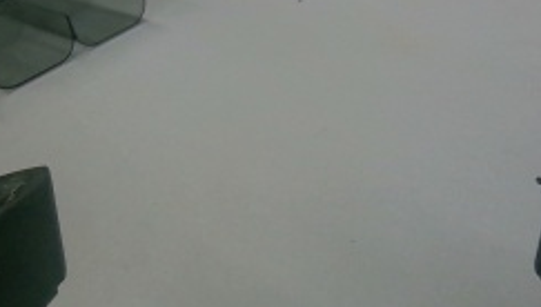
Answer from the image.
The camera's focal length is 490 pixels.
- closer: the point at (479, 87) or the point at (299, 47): the point at (479, 87)
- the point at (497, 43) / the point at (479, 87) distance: 4.9 centimeters
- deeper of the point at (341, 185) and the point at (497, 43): the point at (497, 43)
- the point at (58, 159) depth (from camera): 22.6 centimeters
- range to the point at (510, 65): 25.6 centimeters
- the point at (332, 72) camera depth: 26.8 centimeters
